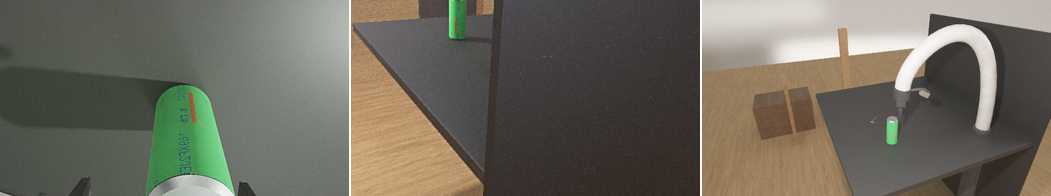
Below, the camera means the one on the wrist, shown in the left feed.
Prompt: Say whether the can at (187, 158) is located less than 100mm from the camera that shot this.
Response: No

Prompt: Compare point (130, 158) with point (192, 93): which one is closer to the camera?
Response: point (192, 93)

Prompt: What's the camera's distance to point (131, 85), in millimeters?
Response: 276

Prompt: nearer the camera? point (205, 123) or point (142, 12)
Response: point (205, 123)

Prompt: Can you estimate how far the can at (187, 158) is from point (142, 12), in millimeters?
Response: 137

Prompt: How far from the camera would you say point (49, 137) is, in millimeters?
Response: 299

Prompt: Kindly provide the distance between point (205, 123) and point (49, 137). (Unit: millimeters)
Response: 175

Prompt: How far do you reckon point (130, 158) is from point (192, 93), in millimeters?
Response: 108

